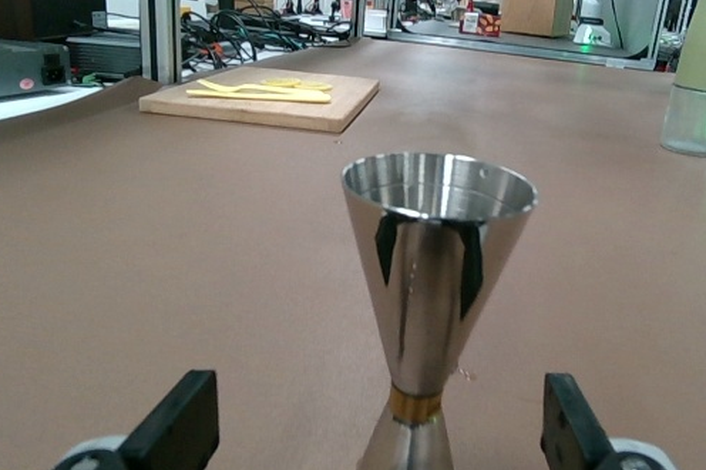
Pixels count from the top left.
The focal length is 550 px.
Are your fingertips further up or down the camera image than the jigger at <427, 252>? down
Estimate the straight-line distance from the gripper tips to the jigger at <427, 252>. 0.072 metres
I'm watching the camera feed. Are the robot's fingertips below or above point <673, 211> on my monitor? below
